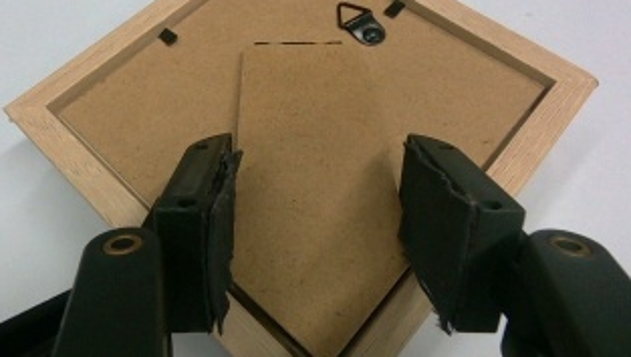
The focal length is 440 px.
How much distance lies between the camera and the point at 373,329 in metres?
0.087

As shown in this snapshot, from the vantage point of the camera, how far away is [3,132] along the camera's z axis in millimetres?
147

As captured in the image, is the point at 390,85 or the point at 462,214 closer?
the point at 462,214

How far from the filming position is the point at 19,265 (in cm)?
12.7

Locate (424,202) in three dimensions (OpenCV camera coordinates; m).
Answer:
(0.021, 0.004, 0.086)

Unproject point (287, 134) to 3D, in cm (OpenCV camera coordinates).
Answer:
(-0.7, -1.1, 10.4)

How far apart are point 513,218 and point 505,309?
0.052 feet

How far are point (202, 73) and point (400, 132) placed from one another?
55mm

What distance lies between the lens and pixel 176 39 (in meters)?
0.124

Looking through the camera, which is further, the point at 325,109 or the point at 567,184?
the point at 567,184

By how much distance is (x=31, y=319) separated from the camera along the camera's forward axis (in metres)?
0.062

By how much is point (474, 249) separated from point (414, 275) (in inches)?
0.88

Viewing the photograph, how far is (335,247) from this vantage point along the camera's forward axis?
93mm

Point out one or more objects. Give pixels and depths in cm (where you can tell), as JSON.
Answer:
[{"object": "cardboard stand", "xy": [315, 208], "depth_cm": 9.7}, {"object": "small metal hanger", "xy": [361, 19]}]

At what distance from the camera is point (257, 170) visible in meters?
0.099

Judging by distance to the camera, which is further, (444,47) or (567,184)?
(567,184)

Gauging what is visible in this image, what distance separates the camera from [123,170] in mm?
101

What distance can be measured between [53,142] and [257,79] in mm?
53
